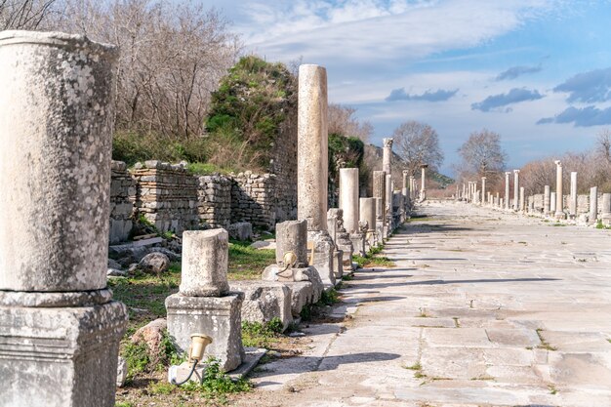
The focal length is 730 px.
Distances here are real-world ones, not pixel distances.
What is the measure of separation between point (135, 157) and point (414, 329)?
13741mm

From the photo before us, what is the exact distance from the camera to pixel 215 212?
21422 millimetres

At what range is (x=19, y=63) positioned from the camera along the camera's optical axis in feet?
10.2

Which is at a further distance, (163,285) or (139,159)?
(139,159)

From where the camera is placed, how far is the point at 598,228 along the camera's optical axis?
107ft

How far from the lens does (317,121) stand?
12.1 metres

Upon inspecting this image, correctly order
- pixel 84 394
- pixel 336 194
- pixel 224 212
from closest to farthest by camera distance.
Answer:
pixel 84 394
pixel 224 212
pixel 336 194

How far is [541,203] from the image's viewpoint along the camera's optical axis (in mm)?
56500

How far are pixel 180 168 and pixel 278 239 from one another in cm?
900

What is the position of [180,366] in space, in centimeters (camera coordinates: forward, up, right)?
(566, -126, -97)

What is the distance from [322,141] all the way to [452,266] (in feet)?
15.8

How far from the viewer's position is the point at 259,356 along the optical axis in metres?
6.55

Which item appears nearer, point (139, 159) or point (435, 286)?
point (435, 286)

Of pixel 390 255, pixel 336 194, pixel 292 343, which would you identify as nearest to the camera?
pixel 292 343

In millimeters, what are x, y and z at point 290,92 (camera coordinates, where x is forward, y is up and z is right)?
(30188, 4573, -622)

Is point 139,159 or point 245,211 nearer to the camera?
point 139,159

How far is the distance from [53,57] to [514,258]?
15771 mm

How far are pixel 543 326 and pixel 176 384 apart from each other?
4.62 metres

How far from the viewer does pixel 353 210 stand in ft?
57.0

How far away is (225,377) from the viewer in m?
5.77

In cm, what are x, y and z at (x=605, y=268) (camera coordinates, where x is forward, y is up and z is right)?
(1520, -135, 621)

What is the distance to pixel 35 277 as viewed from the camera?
3100 millimetres

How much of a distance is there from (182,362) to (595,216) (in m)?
33.4
